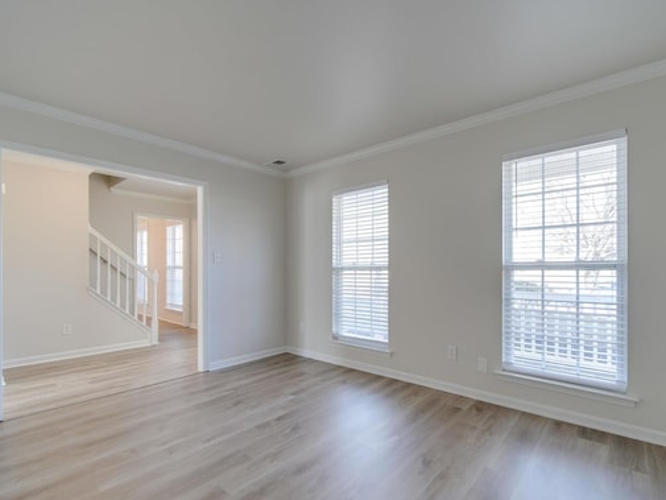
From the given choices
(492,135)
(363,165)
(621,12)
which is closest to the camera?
(621,12)

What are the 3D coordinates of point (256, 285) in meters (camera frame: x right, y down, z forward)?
(-1.01, 0.50, 4.69)

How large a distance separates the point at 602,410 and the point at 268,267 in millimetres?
3899

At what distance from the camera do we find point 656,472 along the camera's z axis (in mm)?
1898

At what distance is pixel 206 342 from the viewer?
163 inches

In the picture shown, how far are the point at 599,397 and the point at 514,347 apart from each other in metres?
0.67

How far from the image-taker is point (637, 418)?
7.54 ft

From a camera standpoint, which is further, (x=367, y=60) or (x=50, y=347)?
(x=50, y=347)

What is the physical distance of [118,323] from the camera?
5363 millimetres

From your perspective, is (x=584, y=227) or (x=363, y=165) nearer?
(x=584, y=227)

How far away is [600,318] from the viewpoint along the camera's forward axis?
2.48 metres

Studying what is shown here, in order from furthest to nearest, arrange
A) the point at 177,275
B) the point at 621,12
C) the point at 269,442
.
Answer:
1. the point at 177,275
2. the point at 269,442
3. the point at 621,12

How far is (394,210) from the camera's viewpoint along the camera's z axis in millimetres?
3836

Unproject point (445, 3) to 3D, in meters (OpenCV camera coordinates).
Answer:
(0.60, -1.29, 1.86)

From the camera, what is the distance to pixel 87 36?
2201 millimetres

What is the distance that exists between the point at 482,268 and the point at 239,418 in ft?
8.14

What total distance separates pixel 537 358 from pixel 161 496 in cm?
284

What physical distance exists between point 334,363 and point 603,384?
111 inches

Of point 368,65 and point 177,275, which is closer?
point 368,65

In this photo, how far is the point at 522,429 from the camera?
8.15 feet

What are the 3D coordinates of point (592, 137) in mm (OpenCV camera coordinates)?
(1985, -845, 2574)

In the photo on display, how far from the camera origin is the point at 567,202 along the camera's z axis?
2679 millimetres

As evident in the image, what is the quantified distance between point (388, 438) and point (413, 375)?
1.27m
